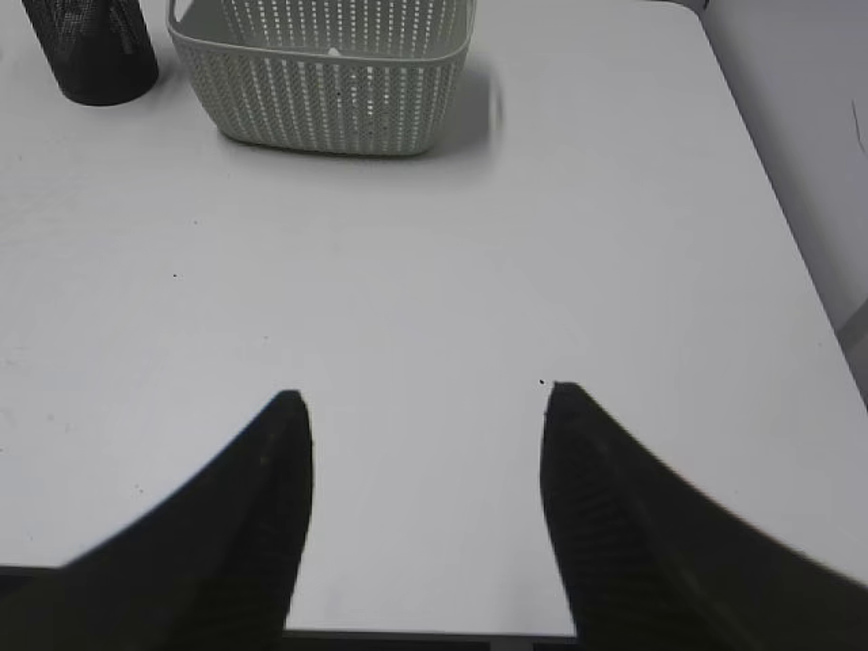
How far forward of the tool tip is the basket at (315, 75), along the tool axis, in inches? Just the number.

13.6

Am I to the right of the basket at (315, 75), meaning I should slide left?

yes

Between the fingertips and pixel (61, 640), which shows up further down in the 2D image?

pixel (61, 640)

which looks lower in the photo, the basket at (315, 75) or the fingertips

the fingertips

